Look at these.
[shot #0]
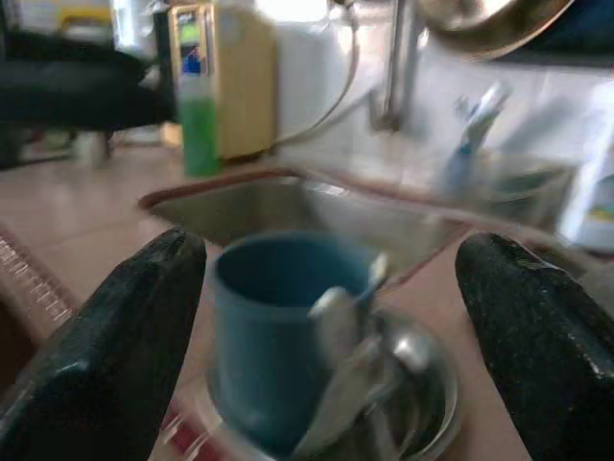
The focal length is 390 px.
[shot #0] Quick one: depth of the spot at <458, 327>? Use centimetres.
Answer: About 30.1 cm.
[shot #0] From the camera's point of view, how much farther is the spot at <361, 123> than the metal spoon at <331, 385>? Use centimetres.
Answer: About 56.0 cm.
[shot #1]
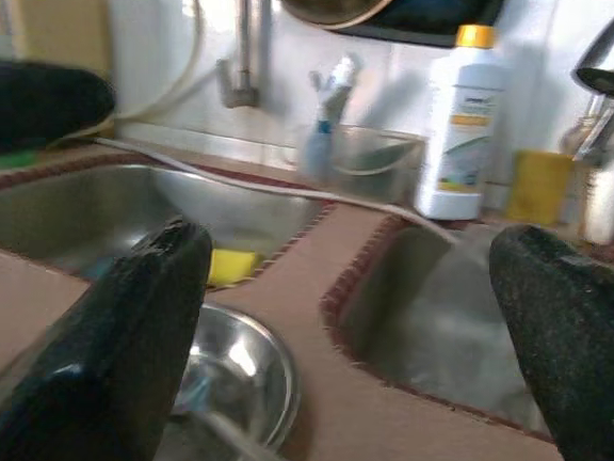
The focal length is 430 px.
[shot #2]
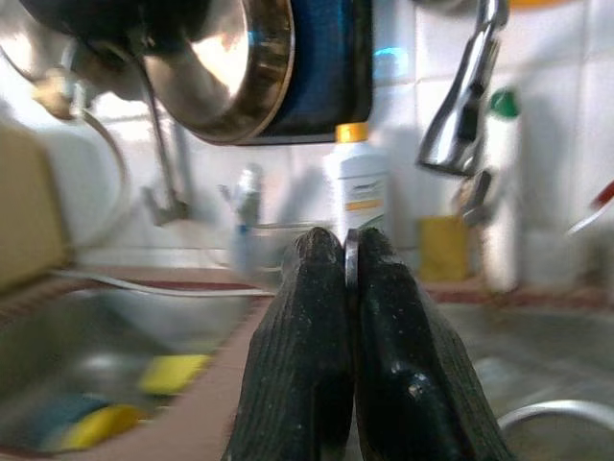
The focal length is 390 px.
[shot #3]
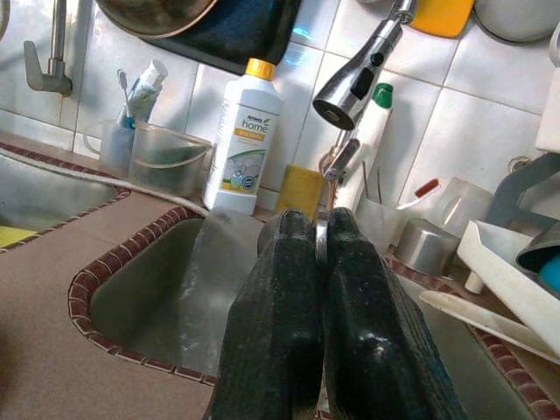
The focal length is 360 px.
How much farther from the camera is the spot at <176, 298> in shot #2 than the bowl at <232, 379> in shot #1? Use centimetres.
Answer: 38.1 cm.
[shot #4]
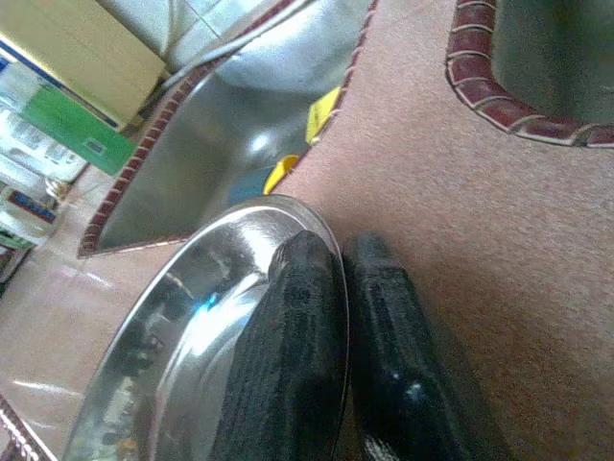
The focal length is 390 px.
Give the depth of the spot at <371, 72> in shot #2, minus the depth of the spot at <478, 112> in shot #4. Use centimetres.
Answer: 38.0 cm.
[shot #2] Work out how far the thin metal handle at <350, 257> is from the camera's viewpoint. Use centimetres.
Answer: About 8.3 cm.
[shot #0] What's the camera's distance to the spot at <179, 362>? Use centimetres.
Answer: About 8.1 cm.
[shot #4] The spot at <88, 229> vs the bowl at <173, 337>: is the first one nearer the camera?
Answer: No.
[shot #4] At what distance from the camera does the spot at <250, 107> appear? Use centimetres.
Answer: About 58.7 cm.
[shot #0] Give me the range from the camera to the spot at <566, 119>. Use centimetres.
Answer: About 51.9 cm.
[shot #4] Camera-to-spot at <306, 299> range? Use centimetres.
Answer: About 6.8 cm.
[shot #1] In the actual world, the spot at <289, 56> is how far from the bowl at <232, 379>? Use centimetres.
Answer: About 52.1 cm.
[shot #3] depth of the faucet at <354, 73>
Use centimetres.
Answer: About 34.5 cm.
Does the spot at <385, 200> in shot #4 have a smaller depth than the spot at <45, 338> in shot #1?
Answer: No.
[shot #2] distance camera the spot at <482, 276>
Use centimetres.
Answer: About 49.1 cm.
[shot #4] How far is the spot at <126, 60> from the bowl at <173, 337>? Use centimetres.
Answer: About 57.0 cm.
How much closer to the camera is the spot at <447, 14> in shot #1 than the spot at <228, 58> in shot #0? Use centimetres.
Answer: 21.0 cm.
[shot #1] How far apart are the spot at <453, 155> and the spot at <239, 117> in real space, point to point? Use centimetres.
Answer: About 36.3 cm.
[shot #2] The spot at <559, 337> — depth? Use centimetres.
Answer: About 45.2 cm.
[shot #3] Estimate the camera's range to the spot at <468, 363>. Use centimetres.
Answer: About 39.3 cm.
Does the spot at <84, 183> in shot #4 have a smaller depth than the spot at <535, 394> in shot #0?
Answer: No.
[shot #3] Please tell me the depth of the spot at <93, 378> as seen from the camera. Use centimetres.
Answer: About 19.4 cm.
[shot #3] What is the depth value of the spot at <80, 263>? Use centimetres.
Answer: About 29.9 cm.
